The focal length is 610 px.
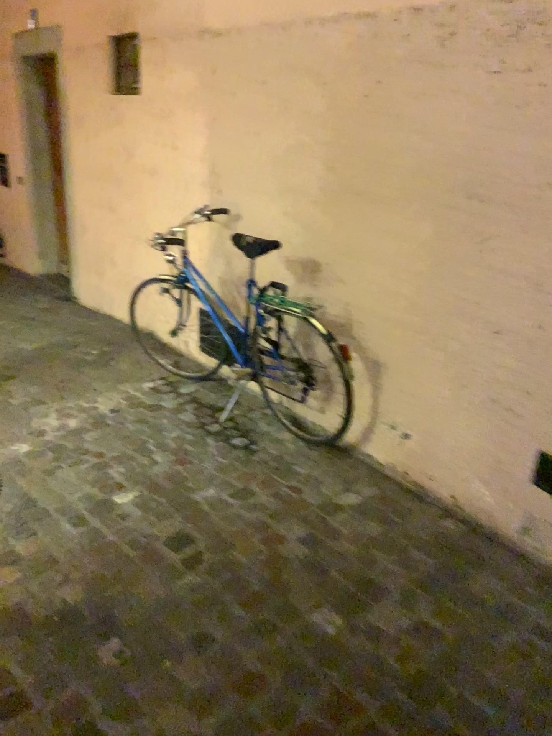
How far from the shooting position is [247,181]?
10.5 feet

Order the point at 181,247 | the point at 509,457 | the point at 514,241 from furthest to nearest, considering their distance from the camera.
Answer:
the point at 181,247 → the point at 509,457 → the point at 514,241

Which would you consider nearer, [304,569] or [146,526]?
[304,569]

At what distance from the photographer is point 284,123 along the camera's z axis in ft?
9.41

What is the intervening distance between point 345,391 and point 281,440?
0.40 metres

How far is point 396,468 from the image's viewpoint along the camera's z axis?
2586mm

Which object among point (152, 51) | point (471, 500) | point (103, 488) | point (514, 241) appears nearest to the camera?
point (514, 241)

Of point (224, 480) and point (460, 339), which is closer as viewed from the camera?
point (460, 339)

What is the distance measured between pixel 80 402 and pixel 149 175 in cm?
170

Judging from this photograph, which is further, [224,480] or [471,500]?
[224,480]

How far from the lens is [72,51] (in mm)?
4508

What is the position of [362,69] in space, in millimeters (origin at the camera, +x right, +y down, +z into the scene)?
(338, -1126, 2371)

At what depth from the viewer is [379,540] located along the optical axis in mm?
2154

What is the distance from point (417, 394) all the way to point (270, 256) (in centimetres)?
105

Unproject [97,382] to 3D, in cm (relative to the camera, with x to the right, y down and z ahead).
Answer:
(-104, 13, 361)

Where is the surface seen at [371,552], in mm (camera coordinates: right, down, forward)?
(327, 655, 2088)

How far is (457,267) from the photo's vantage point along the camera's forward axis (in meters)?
2.16

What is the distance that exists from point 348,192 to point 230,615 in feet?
5.61

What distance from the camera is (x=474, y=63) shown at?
6.43 ft

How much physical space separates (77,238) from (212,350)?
1845 mm

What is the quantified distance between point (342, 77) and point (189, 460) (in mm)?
1725

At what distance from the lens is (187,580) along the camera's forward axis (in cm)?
191

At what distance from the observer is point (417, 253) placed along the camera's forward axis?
2309 mm
